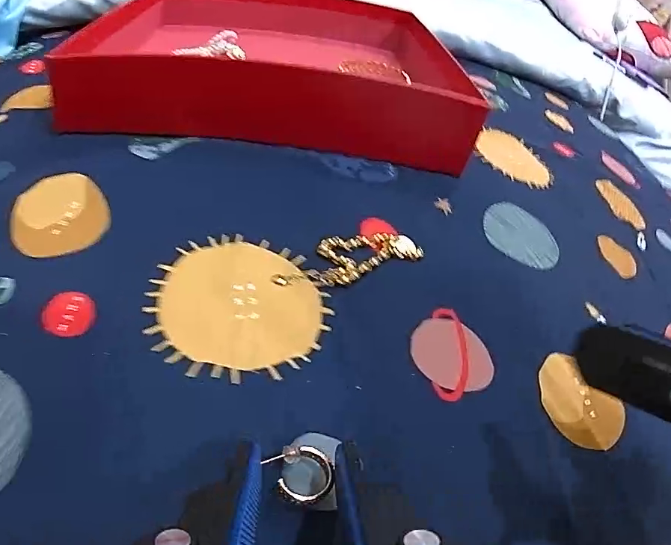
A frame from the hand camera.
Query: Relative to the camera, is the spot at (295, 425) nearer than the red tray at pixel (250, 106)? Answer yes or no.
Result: Yes
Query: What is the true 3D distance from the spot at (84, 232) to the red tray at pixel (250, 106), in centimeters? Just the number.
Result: 10.6
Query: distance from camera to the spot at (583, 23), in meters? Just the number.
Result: 0.879
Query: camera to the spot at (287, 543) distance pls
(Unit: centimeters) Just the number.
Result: 11.1
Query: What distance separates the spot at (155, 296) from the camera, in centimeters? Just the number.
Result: 16.0
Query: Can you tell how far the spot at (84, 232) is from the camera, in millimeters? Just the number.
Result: 176
